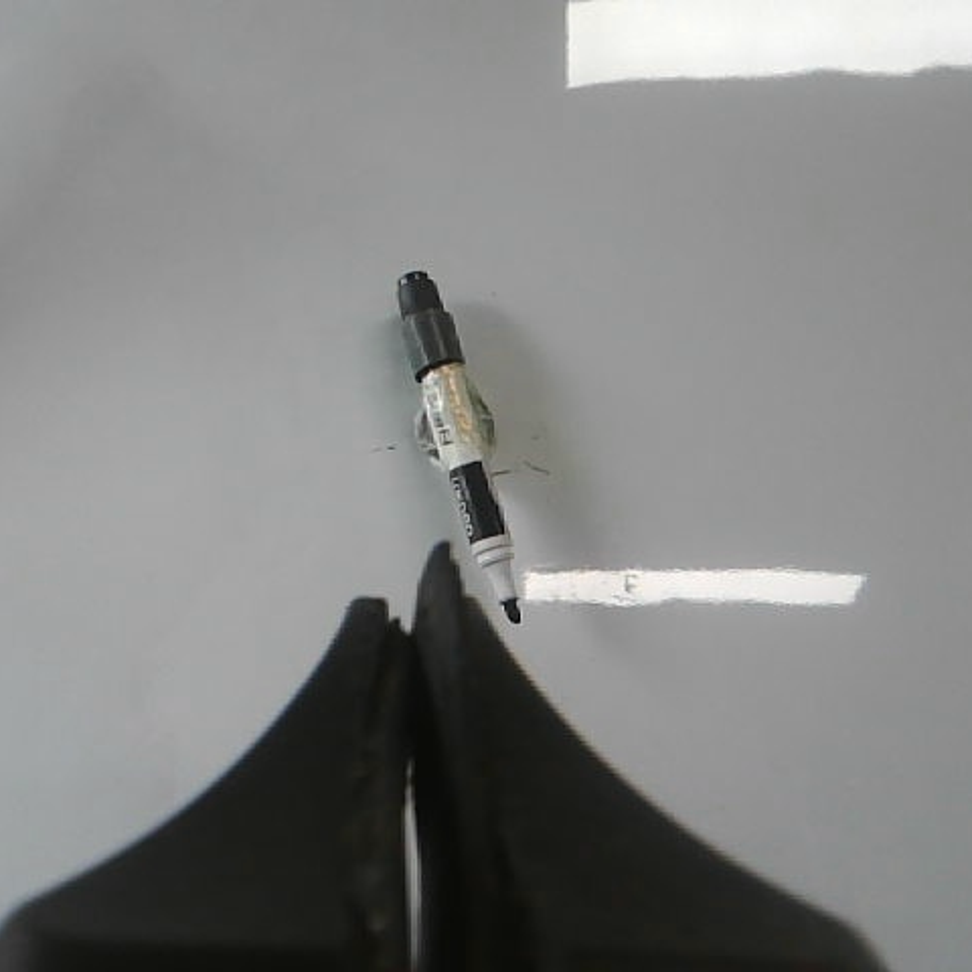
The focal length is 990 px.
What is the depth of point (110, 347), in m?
0.40
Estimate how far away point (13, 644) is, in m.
0.37
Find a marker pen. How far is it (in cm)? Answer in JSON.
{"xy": [432, 345], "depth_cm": 36.5}
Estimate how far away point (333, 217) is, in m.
0.41
